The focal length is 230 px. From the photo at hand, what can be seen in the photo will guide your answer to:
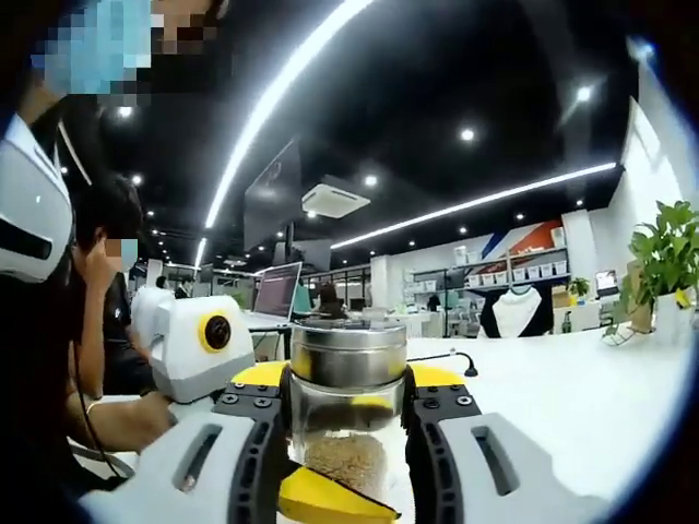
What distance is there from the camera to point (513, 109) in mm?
1643

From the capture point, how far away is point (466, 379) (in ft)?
1.463

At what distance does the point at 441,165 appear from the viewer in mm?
2909

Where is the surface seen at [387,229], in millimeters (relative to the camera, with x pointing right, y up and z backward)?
(847, 670, -4785)

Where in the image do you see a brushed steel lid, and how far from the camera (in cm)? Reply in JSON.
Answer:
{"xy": [350, 358], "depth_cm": 9.1}

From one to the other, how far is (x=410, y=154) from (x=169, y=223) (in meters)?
5.473

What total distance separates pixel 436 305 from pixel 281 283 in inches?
190.18

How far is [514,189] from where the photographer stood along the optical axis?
9.017 feet

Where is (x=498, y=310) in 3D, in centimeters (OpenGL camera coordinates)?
(83.4, -27.0, -104.9)

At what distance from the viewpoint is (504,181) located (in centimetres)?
308.9

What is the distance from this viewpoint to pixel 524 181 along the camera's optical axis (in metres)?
2.972

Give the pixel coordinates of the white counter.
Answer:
[590, 403]

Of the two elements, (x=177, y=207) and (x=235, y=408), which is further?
(x=177, y=207)

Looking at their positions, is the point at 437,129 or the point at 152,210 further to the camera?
the point at 152,210

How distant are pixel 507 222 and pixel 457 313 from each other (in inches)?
97.76

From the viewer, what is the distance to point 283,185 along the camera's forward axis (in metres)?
0.853

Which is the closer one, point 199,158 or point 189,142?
point 189,142

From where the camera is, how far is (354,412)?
86 mm
